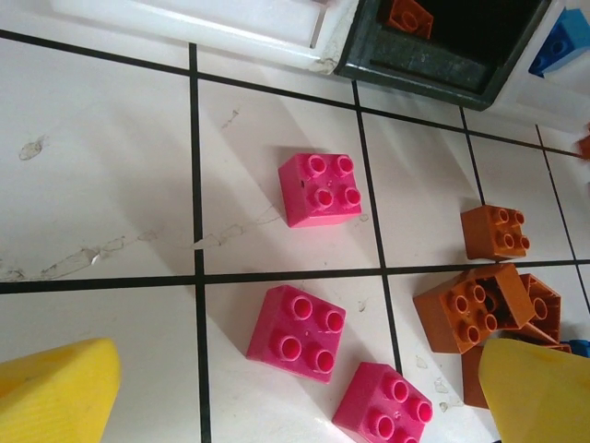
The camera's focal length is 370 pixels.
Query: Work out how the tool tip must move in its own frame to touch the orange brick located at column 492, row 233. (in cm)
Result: Measured from the fingertips in the gripper's own frame, the orange brick located at column 492, row 233 lies 11.9 cm to the right, 3.1 cm down and 12.7 cm forward.
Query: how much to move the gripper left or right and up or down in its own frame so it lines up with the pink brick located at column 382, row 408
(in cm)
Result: The in-plane displacement from the gripper axis to the pink brick located at column 382, row 408 amounts to 3.6 cm to the right and 6.7 cm down.
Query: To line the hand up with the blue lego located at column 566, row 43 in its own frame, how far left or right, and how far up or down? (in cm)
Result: To center the blue lego located at column 566, row 43 on the tool axis, the gripper moves 19.3 cm to the right and 7.2 cm up.
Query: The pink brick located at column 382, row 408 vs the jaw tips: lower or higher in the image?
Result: In the image, the pink brick located at column 382, row 408 appears lower than the jaw tips.
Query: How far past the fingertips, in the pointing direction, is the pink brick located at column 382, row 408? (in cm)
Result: Along where the gripper points, the separation between its tips and the pink brick located at column 382, row 408 is 3.5 cm.
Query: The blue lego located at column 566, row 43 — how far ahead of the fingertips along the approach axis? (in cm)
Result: To be level with the blue lego located at column 566, row 43, the gripper must still advance 22.2 cm.
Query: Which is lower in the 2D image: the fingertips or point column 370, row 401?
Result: In the 2D image, point column 370, row 401 appears lower than the fingertips.
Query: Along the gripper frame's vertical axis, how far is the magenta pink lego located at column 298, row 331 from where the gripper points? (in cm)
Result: For the arm to point straight at the magenta pink lego located at column 298, row 331, its up/down shift in gripper coordinates is 3.1 cm down.
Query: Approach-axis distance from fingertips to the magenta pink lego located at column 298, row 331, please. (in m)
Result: Measured along the approach axis, the fingertips are short of the magenta pink lego located at column 298, row 331 by 0.043 m.
